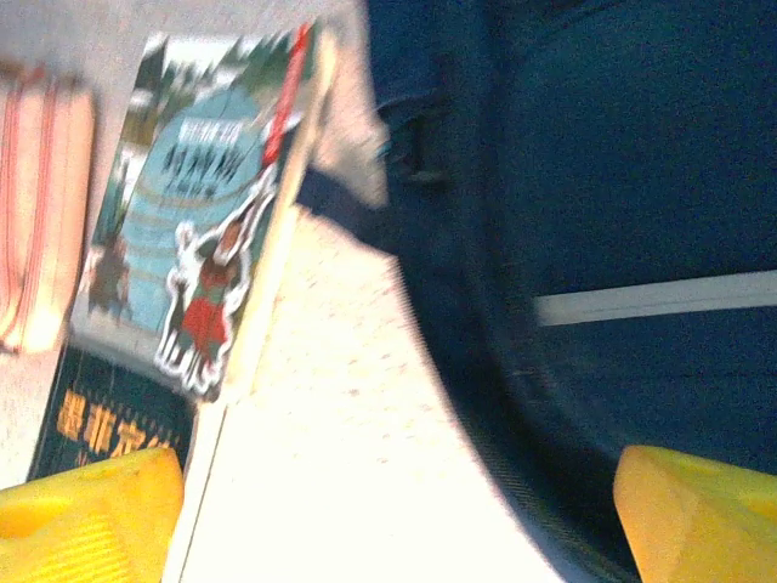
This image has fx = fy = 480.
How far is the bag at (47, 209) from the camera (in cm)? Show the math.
Physical size ≈ 21.6 cm
Edge pixels: (47, 75), (47, 349)
Apparent size = 349 - 75 = 274 px
Distance from the camera = focal length * physical size / apparent size = 480 * 21.6 / 274 = 37.8 cm
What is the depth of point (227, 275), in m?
0.285
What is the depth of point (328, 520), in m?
0.253
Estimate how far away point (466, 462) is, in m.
0.229
